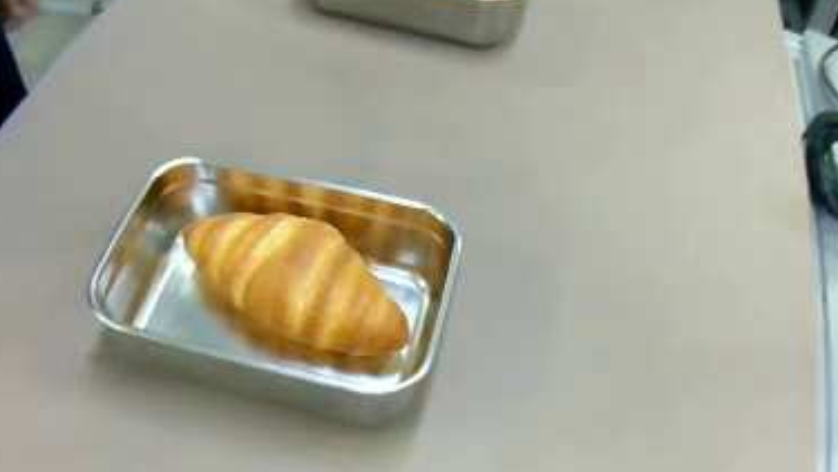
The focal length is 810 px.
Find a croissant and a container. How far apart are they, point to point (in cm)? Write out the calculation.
Croissant: pixel (287, 271), depth ~ 43.5 cm
Container: pixel (148, 271), depth ~ 47.3 cm
Offset in the image plane ~ 8.5 cm
Depth offset = 47.3 - 43.5 = 3.8 cm
Straight-line distance = sqrt(offset in the image plane**2 + depth offset**2) = sqrt(8.5**2 + 3.8**2) = 9.3 cm
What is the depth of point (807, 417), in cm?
44.3
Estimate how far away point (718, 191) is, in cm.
54.4
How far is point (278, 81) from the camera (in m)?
0.591
